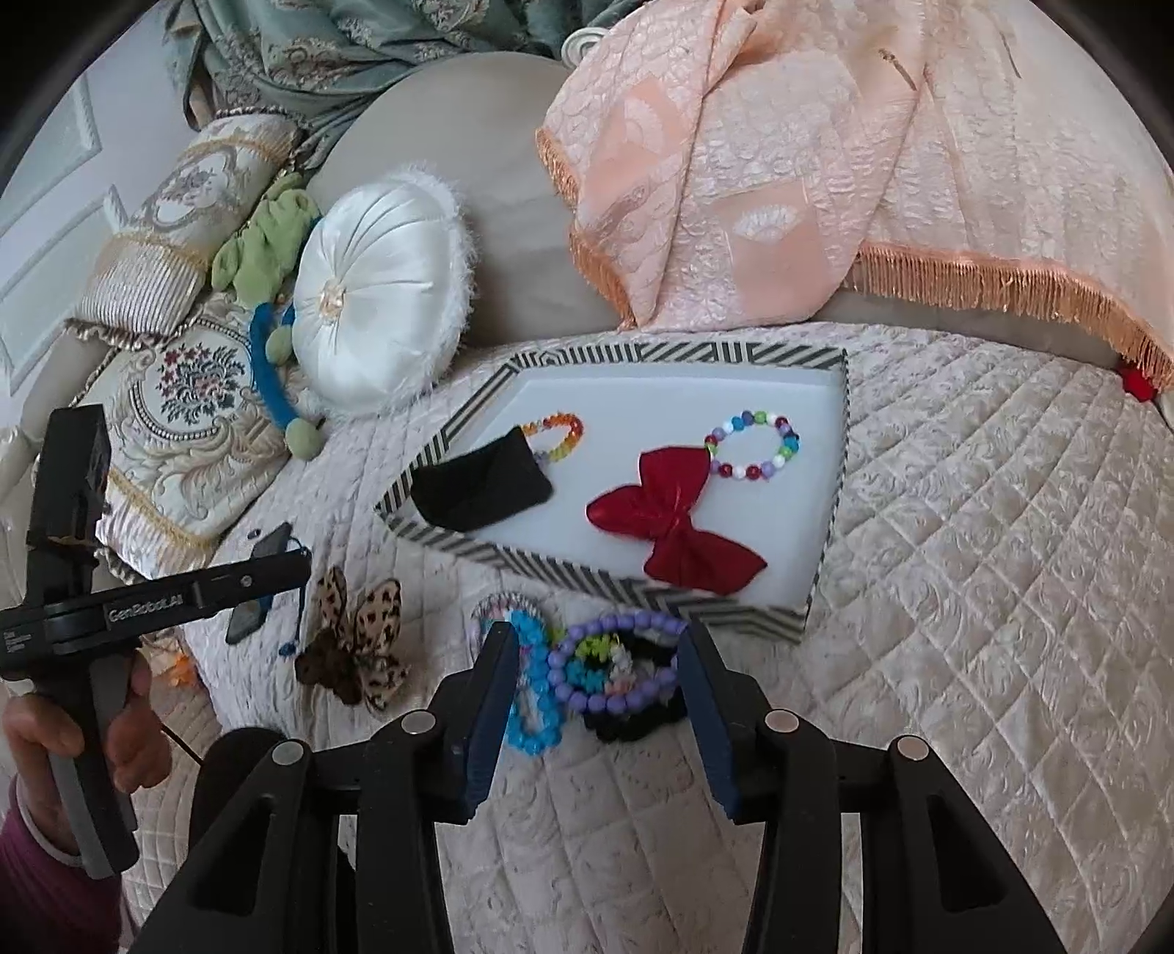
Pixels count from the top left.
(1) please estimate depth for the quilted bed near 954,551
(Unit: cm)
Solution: 19.4 cm
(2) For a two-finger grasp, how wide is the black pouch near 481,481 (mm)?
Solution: 57 mm
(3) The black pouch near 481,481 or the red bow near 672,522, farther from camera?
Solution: the black pouch
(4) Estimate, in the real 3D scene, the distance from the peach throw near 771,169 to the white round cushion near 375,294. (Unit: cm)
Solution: 48.3 cm
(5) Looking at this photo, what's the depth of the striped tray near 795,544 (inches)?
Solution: 9.2 in
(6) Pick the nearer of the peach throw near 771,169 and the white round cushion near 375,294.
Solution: the peach throw
